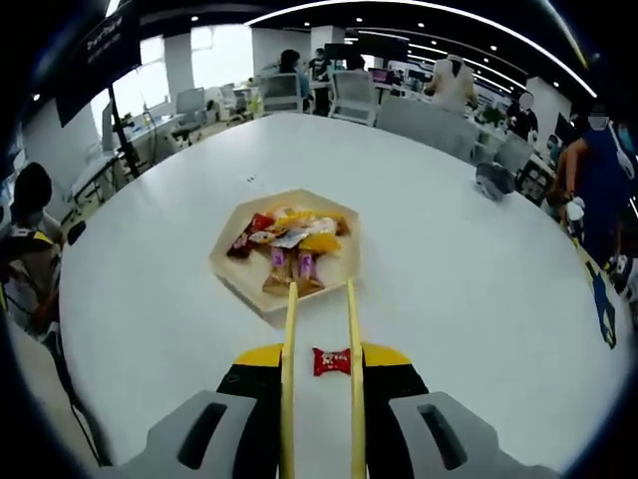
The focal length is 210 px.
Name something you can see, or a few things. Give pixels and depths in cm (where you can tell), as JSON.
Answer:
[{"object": "hexagonal wooden container", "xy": [231, 287]}, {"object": "small red-wrapped candy", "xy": [331, 360], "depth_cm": 18.6}, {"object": "white round table", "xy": [478, 300], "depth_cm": 24.4}]

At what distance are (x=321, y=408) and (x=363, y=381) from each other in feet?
0.466

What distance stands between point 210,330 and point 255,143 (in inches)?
23.16

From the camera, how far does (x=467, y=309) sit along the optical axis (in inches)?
9.28

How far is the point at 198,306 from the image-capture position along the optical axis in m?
0.231

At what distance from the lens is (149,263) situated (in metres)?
0.270

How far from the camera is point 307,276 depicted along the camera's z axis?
0.759 ft

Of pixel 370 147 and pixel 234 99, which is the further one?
pixel 234 99

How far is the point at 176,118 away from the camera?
1.416 metres

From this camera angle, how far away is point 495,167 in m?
0.408

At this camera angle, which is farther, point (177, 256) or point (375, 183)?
point (375, 183)

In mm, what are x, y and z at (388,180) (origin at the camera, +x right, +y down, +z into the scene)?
(151, -153, 452)

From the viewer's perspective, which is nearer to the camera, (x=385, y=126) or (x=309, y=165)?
(x=309, y=165)

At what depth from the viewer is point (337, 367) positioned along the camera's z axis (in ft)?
0.603

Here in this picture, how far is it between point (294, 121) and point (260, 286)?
2.616 ft

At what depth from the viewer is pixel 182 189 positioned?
0.421 m

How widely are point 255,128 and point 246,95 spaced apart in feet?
12.531

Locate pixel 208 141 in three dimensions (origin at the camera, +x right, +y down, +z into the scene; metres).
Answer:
(-0.442, -0.409, 0.659)
